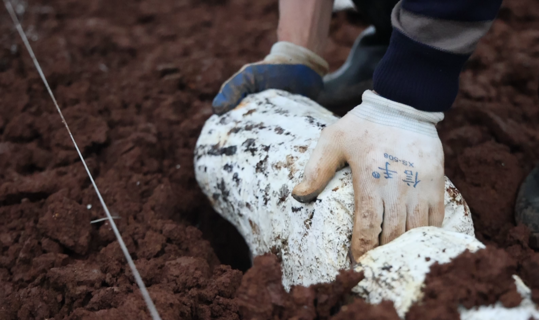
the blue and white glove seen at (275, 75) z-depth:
27.3 inches
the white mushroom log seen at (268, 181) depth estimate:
22.2 inches
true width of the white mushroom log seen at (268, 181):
6.2 inches
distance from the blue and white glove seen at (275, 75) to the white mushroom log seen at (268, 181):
7.1 inches
